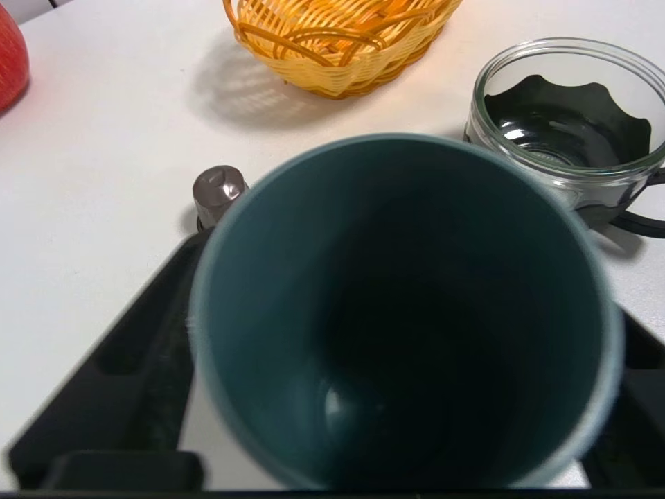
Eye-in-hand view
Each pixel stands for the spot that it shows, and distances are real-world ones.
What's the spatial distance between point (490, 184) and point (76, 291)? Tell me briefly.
About 0.191 m.

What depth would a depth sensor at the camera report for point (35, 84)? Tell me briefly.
Around 0.288 m.

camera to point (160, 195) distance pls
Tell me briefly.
Close to 0.229 m.

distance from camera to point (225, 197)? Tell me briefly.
It's about 0.194 m away.

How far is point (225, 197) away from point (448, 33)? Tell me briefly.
Somewhere around 0.188 m.

